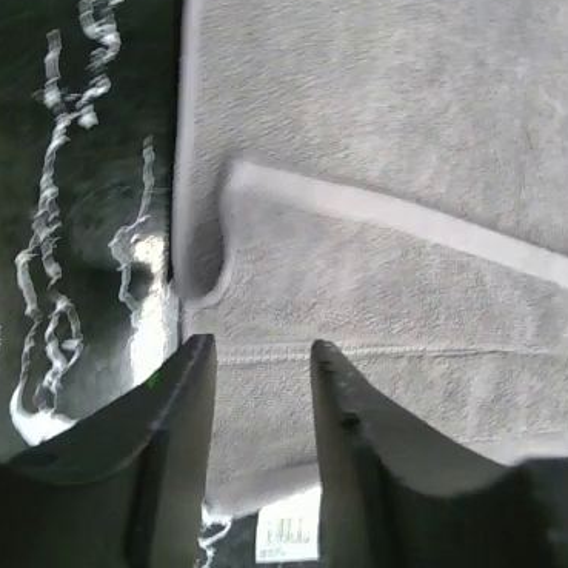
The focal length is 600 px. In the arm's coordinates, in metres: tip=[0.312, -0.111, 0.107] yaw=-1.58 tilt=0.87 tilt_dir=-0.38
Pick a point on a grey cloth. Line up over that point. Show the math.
Grey cloth: pixel (533, 73)
Going straight down, the gripper lands at: (167, 308)
Error right in the picture ~ 0.183 m
Error up in the picture ~ 0.112 m
Picture right, in the arm's axes = (cos(yaw), sin(yaw)) = (cos(-1.58), sin(-1.58)) = (-0.009, -1.000)
Picture up, in the arm's axes = (-sin(yaw), cos(yaw)) = (1.000, -0.009)
Move = error right * picture right + error up * picture up = 0.183 * (-0.009, -1.000) + 0.112 * (1.000, -0.009) = (0.110, -0.184) m
Target = tip + move = (0.312, -0.111) + (0.110, -0.184) = (0.422, -0.295) m
Distance to move = sqrt(0.110**2 + (-0.184)**2) = 0.214 m
Lined up to begin with (within 0.02 m)? 0.214 >= 0.02, so no
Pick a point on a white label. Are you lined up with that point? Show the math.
White label: pixel (287, 537)
Going straight down, the gripper lands at: (167, 308)
Error right in the picture ~ 0.056 m
Error up in the picture ~ -0.107 m
Picture right, in the arm's axes = (cos(yaw), sin(yaw)) = (cos(-1.58), sin(-1.58)) = (-0.009, -1.000)
Picture up, in the arm's axes = (-sin(yaw), cos(yaw)) = (1.000, -0.009)
Move = error right * picture right + error up * picture up = 0.056 * (-0.009, -1.000) + (-0.107) * (1.000, -0.009) = (-0.108, -0.055) m
Target = tip + move = (0.312, -0.111) + (-0.108, -0.055) = (0.204, -0.166) m
Distance to move = sqrt((-0.108)**2 + (-0.055)**2) = 0.121 m
Lined up (within 0.02 m)? 0.121 >= 0.02, so no
